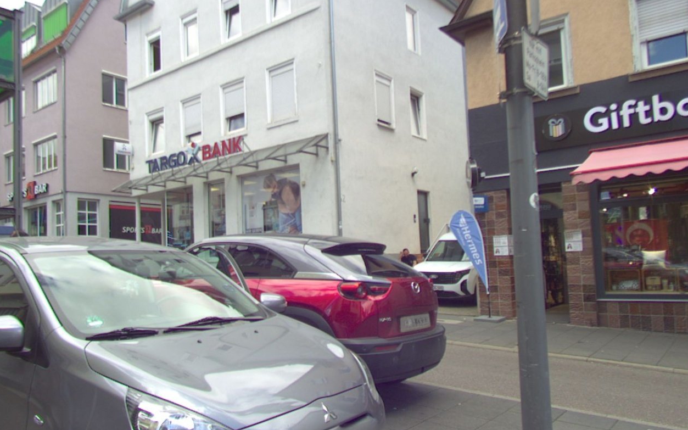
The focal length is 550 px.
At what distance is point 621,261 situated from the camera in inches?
431

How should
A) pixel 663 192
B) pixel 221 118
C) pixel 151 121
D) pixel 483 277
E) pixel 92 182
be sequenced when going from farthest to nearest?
1. pixel 92 182
2. pixel 151 121
3. pixel 221 118
4. pixel 483 277
5. pixel 663 192

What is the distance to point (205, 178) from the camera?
1725cm

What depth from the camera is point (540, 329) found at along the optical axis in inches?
428

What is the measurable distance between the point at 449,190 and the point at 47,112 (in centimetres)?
1827

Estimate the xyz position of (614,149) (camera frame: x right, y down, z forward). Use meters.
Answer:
(4.85, -1.14, 10.64)

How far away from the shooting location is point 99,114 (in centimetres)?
2436

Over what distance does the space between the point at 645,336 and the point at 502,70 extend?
8336 millimetres

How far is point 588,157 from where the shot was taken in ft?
36.6

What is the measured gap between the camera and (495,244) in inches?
477

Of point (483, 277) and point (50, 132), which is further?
point (50, 132)

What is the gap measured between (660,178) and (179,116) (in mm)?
13931

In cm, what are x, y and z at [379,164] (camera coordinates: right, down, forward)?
(100, -146, 1660)

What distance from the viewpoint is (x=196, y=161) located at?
17.7 m

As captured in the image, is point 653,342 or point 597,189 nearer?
point 653,342

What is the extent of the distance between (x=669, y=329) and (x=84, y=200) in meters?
21.8

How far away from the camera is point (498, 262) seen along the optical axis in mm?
12030

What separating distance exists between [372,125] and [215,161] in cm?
504

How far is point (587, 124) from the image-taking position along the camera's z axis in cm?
1108

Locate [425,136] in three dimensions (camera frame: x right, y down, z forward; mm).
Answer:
(2760, -2634, 19458)

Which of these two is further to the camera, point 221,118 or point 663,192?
point 221,118

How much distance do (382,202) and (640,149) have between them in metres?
7.56

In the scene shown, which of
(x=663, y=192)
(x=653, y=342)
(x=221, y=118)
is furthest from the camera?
(x=221, y=118)
